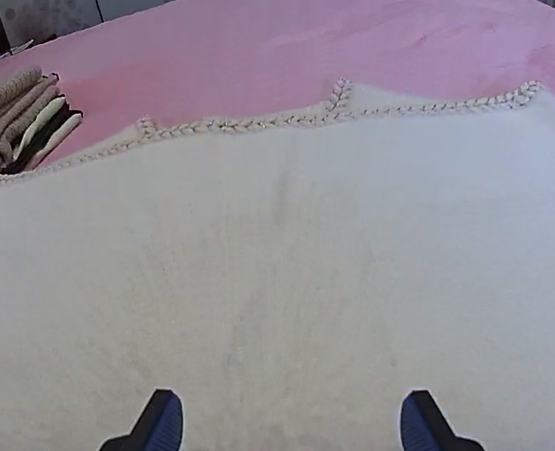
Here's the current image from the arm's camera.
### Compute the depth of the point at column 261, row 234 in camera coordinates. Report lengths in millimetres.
236

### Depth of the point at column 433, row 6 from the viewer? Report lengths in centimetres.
69.6

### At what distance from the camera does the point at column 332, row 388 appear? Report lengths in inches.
6.5

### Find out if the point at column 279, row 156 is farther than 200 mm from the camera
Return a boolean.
true

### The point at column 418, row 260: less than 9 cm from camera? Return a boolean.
false

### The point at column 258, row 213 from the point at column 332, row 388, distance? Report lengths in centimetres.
11.6

